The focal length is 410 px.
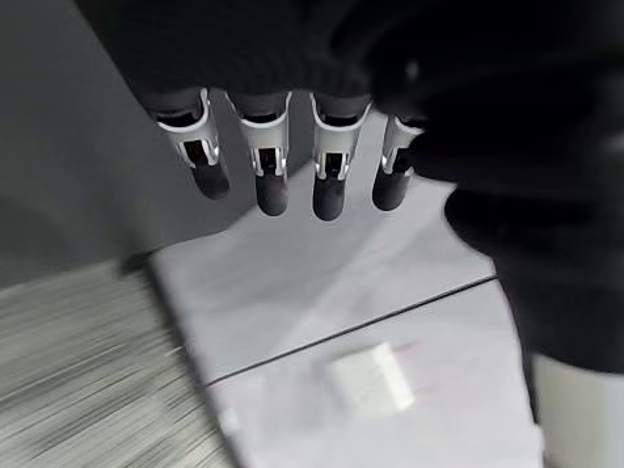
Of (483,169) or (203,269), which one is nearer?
(483,169)

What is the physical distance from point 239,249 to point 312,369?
0.757 ft

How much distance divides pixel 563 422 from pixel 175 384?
767 millimetres

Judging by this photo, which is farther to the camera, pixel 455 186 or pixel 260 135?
pixel 260 135

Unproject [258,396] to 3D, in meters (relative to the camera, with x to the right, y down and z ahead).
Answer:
(-0.096, 0.294, 0.719)

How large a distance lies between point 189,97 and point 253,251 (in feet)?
1.85

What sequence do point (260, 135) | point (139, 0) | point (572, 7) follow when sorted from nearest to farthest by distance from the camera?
point (572, 7)
point (139, 0)
point (260, 135)

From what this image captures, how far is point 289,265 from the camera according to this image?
63.3cm

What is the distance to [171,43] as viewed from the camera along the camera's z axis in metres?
0.08

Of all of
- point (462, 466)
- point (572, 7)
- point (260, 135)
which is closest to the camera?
point (572, 7)

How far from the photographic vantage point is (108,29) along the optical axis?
7.7 centimetres

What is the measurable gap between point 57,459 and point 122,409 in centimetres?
11.1

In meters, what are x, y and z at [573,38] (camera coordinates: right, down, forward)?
(0.029, -0.021, 0.047)

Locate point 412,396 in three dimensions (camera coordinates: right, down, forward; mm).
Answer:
(136, 222, 545)

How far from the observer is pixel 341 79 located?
7.9 cm

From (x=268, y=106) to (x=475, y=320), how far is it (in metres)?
0.42

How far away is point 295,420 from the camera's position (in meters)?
0.68

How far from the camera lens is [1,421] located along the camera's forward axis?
545 millimetres

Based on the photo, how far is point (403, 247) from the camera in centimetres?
51.9

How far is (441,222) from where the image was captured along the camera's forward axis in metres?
0.48

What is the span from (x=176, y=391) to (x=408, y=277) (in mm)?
494

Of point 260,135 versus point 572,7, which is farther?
point 260,135

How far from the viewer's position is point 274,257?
2.119 feet
